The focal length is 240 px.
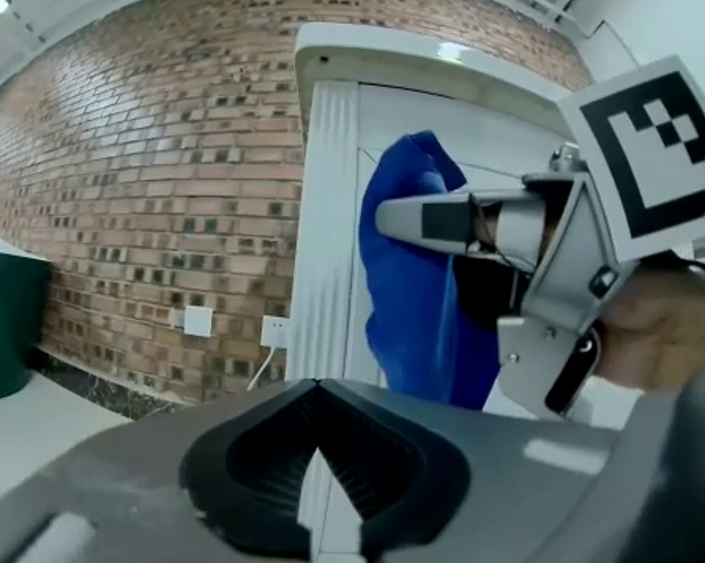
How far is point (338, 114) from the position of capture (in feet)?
0.714

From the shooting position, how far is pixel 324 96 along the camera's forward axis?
0.217 metres

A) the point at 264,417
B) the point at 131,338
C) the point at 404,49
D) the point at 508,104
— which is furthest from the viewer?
the point at 131,338

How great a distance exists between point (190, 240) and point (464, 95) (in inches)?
29.45

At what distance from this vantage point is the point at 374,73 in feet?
0.683

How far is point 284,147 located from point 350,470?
796 millimetres

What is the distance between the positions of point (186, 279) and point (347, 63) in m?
0.687

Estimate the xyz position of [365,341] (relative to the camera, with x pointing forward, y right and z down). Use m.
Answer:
(0.211, 0.012, 0.053)

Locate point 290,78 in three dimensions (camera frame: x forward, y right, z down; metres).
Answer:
(0.681, -0.199, -0.749)

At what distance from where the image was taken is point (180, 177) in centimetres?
61.7

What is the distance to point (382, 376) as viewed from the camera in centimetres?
21.1

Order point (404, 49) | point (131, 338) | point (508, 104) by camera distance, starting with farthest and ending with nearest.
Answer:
point (131, 338) > point (508, 104) > point (404, 49)

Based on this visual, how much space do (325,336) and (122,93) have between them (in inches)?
54.40

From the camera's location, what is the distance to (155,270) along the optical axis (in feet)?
1.961

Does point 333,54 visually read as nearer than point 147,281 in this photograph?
Yes

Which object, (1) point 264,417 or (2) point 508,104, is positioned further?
(2) point 508,104

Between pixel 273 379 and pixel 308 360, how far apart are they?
51.0 cm

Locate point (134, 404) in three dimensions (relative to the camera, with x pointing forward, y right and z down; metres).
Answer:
(0.555, -0.697, 0.435)

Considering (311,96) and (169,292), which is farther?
(169,292)

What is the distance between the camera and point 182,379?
596mm

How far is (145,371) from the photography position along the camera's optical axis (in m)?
0.579

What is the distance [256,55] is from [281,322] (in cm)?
103.6

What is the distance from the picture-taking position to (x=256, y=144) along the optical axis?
0.654 metres
